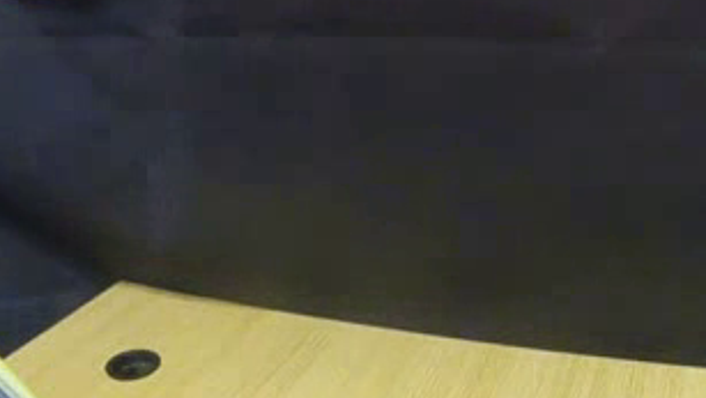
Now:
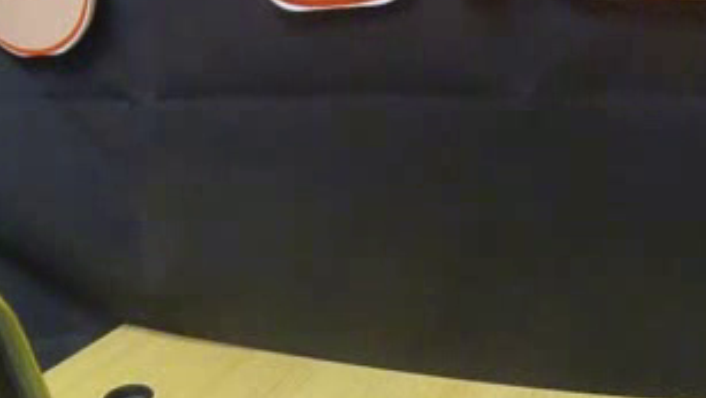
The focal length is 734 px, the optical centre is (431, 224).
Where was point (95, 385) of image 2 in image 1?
[95, 350]
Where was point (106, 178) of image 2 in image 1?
[113, 124]
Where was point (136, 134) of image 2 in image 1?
[151, 75]
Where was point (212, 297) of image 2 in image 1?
[227, 255]
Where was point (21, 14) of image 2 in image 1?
out of view
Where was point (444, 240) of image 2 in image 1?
[499, 197]
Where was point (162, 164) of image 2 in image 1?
[179, 109]
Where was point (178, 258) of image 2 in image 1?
[190, 212]
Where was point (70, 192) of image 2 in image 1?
[70, 139]
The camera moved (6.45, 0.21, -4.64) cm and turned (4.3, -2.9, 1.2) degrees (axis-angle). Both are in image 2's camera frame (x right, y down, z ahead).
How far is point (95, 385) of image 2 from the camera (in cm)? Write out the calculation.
In image 1: (95, 350)
Lens distortion: too large to triangulate
Depth by eye ≈ 68.8 cm
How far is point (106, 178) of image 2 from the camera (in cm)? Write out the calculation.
In image 1: (113, 124)
Lens distortion: too large to triangulate
Depth by eye ≈ 66.0 cm
